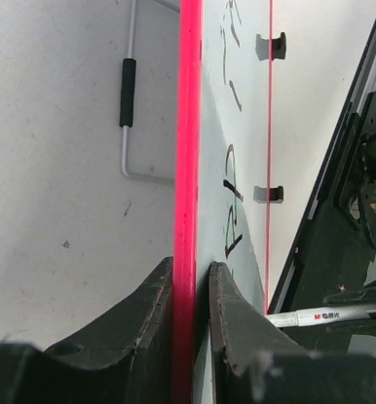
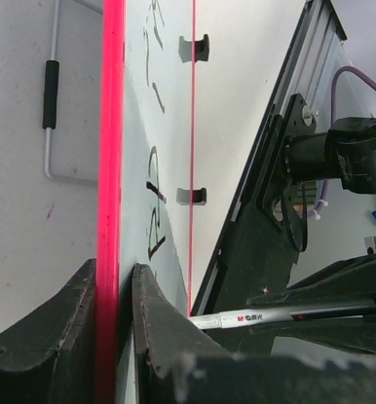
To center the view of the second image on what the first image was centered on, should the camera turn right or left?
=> left
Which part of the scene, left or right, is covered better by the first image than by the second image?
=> left
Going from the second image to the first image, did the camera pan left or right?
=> left
